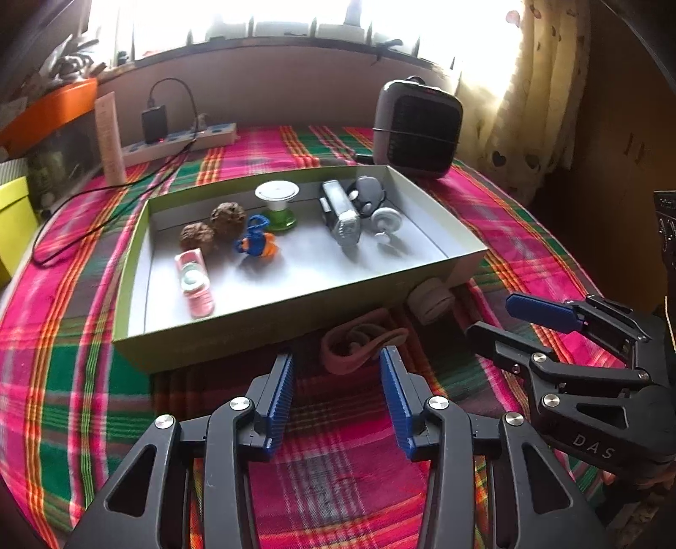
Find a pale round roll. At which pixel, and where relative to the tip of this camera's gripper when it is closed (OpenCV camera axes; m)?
(431, 300), offset (0.056, -0.027, 0.018)

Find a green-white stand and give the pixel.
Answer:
[277,203]

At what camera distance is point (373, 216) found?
21.2 centimetres

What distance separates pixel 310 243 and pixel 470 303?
0.132 metres

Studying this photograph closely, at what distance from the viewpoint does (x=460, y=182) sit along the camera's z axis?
1.183ft

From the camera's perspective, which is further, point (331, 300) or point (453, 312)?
point (453, 312)

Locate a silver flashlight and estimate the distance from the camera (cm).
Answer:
(342,218), 18.6 cm

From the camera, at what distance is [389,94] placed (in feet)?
0.814

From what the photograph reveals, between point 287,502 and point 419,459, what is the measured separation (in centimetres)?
6.8

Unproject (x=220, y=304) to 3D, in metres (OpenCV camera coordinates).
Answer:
(-0.074, 0.011, 0.152)

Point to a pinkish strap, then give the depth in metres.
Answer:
(359, 344), 0.136 metres

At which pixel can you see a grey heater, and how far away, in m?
(416,127), 0.271 m

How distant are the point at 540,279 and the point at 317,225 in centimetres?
23.7

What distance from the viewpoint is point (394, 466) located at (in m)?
0.102

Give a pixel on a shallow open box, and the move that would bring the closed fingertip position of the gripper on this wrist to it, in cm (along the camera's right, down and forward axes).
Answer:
(262, 334), offset (-3.8, -1.1, -0.3)

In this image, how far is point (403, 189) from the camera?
9.47 inches

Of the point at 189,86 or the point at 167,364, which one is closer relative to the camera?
the point at 167,364

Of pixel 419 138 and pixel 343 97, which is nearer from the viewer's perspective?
pixel 419 138

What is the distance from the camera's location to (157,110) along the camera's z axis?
28.5cm

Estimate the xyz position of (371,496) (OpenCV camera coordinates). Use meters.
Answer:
(0.016, 0.097, 0.091)

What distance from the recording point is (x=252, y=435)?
0.067 m

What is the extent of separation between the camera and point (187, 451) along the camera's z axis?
0.060 meters

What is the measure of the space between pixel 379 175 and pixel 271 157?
16.8 cm
